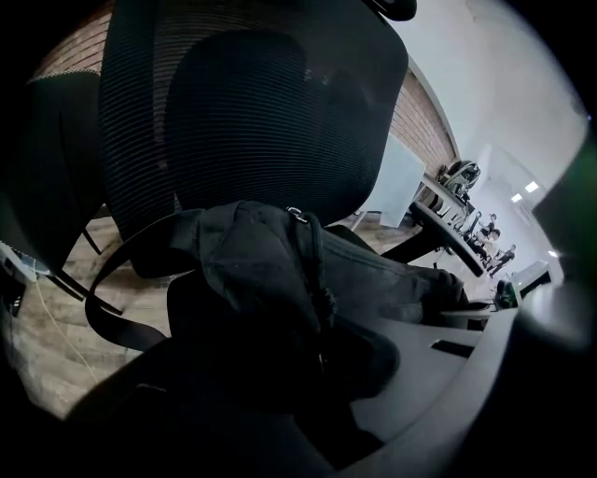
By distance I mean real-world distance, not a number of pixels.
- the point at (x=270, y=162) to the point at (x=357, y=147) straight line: 6.6 inches
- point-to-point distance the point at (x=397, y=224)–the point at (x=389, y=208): 4.6 inches
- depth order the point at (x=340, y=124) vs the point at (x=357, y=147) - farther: the point at (x=357, y=147)
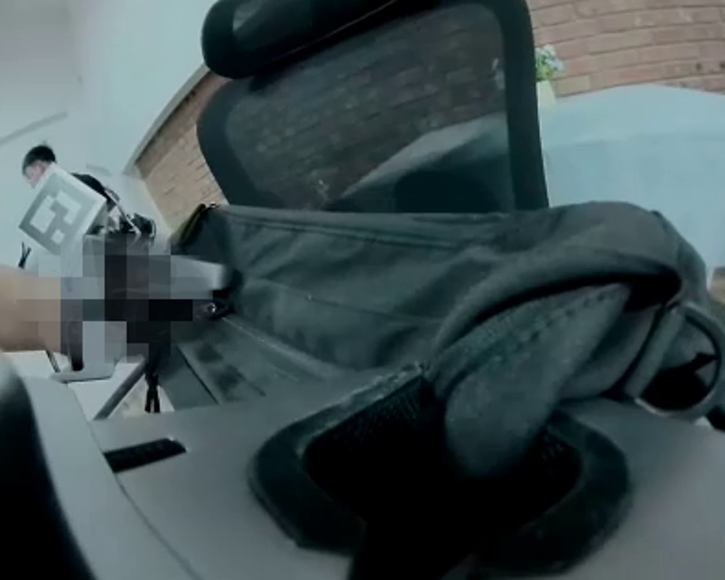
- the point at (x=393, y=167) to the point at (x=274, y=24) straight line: 10.6 inches
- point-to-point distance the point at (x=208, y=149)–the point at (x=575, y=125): 24.2 inches
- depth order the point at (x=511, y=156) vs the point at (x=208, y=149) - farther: the point at (x=208, y=149)
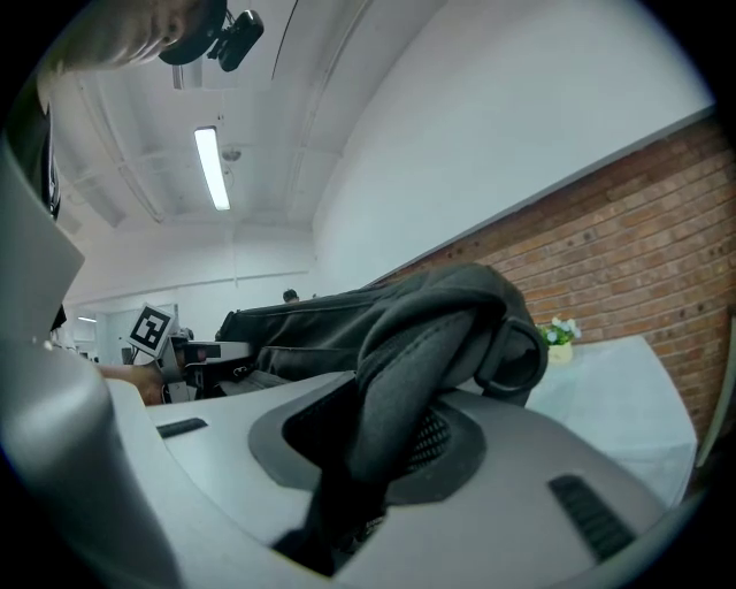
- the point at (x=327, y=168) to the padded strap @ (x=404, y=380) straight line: 98.3 inches
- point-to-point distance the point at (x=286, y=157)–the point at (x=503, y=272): 94.0 inches
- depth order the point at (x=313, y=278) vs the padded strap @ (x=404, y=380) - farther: the point at (x=313, y=278)
